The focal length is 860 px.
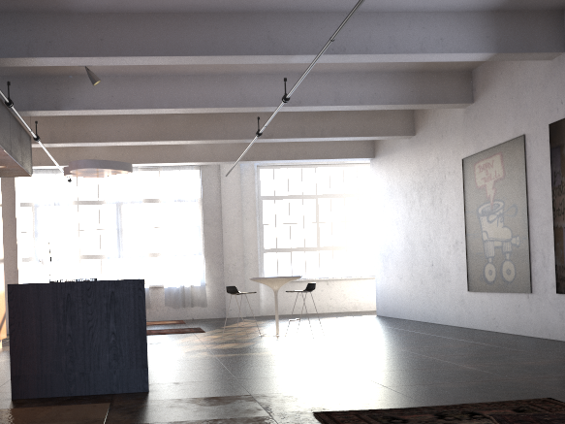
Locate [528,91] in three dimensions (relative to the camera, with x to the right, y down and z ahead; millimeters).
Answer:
(3221, -1566, 11518)

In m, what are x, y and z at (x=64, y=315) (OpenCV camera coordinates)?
(-1.83, 0.87, 7.11)

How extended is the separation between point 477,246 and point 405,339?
88.9 inches

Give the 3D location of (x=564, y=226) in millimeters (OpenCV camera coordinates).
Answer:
(3422, 184, 10576)

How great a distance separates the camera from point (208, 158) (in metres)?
18.5

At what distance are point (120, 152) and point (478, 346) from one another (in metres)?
10.2

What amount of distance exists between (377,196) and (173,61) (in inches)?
378

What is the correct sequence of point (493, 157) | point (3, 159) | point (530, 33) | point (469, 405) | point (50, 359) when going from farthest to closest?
point (493, 157), point (3, 159), point (530, 33), point (50, 359), point (469, 405)

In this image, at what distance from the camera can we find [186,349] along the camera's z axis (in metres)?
11.5

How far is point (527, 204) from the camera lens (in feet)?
38.0

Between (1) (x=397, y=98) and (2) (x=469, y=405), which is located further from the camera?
(1) (x=397, y=98)

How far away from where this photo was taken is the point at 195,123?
51.2ft

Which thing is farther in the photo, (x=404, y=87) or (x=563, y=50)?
(x=404, y=87)

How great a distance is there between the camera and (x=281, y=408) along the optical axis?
5.94 meters

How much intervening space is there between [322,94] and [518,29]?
11.2ft

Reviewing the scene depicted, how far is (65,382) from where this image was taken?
278 inches

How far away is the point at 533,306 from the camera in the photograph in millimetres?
11439

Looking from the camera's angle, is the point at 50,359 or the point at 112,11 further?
the point at 112,11

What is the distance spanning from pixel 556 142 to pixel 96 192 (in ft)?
42.1

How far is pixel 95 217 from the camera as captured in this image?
68.2ft

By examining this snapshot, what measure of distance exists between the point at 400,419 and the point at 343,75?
8544 mm

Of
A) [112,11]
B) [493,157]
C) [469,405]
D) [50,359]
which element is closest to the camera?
[469,405]

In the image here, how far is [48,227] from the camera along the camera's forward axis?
2050 centimetres
